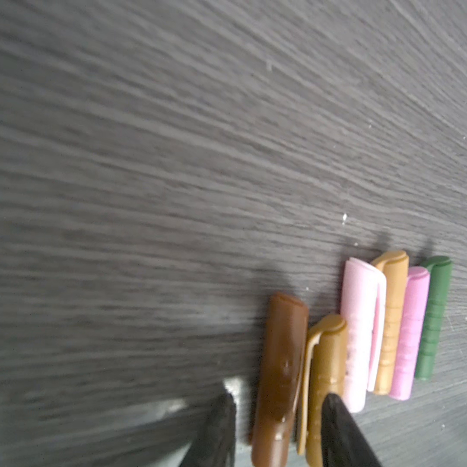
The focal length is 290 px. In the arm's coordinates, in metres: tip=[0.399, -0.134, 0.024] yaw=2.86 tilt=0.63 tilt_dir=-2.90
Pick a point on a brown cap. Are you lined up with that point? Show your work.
Brown cap: at (280, 381)
Where the gripper would land, going straight down: (269, 408)
Error right in the picture: about 0.004 m
Error up in the picture: about 0.008 m
Picture right, in the arm's axes = (cos(yaw), sin(yaw)) = (cos(2.86), sin(2.86)) = (-0.961, 0.278)
Picture up, in the arm's axes = (-sin(yaw), cos(yaw)) = (-0.278, -0.961)
Move = error right * picture right + error up * picture up = 0.004 * (-0.961, 0.278) + 0.008 * (-0.278, -0.961) = (-0.006, -0.007) m
New position = tip + move = (0.399, -0.134) + (-0.006, -0.007) = (0.393, -0.141) m
Length of the move = sqrt((-0.006)^2 + (-0.007)^2) = 0.009 m
Lined up (within 0.02 m)? 0.009 < 0.02, so yes
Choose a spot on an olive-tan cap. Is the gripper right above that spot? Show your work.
Olive-tan cap: at (325, 373)
Where the gripper would land, going straight down: (269, 408)
Error right in the picture: about 0.022 m
Error up in the picture: about 0.006 m
Picture right, in the arm's axes = (cos(yaw), sin(yaw)) = (cos(2.86), sin(2.86)) = (-0.961, 0.278)
Picture up, in the arm's axes = (-sin(yaw), cos(yaw)) = (-0.278, -0.961)
Move = error right * picture right + error up * picture up = 0.022 * (-0.961, 0.278) + 0.006 * (-0.278, -0.961) = (-0.023, 0.000) m
New position = tip + move = (0.399, -0.134) + (-0.023, 0.000) = (0.376, -0.134) m
Length of the move = sqrt((-0.023)^2 + 0.000^2) = 0.023 m
Lined up (within 0.02 m)? 0.023 >= 0.02, so no
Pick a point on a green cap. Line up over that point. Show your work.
Green cap: at (433, 314)
Where the gripper would land, going straight down: (269, 408)
Error right in the picture: about 0.089 m
Error up in the picture: about 0.013 m
Picture right, in the arm's axes = (cos(yaw), sin(yaw)) = (cos(2.86), sin(2.86)) = (-0.961, 0.278)
Picture up, in the arm's axes = (-sin(yaw), cos(yaw)) = (-0.278, -0.961)
Move = error right * picture right + error up * picture up = 0.089 * (-0.961, 0.278) + 0.013 * (-0.278, -0.961) = (-0.089, 0.012) m
New position = tip + move = (0.399, -0.134) + (-0.089, 0.012) = (0.310, -0.122) m
Length of the move = sqrt((-0.089)^2 + 0.012^2) = 0.090 m
Lined up before the move (within 0.02 m)? 0.090 >= 0.02, so no
